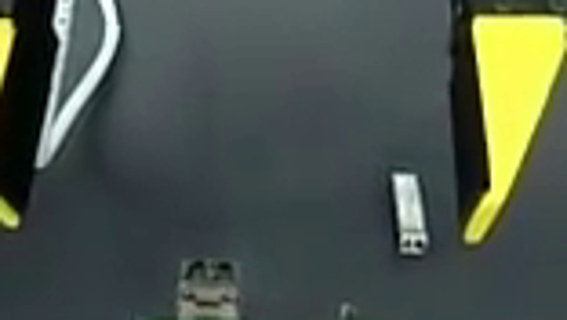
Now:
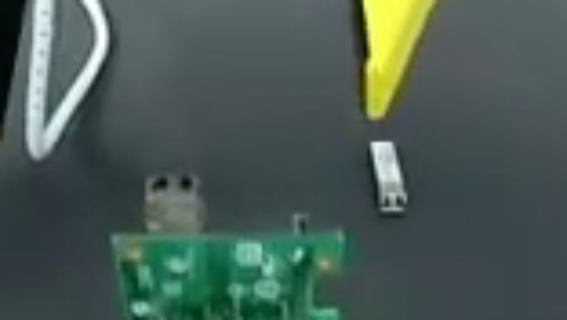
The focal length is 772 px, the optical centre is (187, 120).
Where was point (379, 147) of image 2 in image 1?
[402, 180]
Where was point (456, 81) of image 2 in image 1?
hidden
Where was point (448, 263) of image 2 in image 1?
[466, 316]
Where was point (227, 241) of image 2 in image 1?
out of view
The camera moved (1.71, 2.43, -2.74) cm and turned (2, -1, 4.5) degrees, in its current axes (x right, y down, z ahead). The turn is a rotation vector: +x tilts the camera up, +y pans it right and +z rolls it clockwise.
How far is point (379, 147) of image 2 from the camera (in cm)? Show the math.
Match in image 1: (402, 180)
Lens distortion: too large to triangulate
Estimated depth ≈ 44.8 cm
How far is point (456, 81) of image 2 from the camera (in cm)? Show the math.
Match in image 1: hidden, so can't triangulate
Estimated depth ≈ 50.0 cm
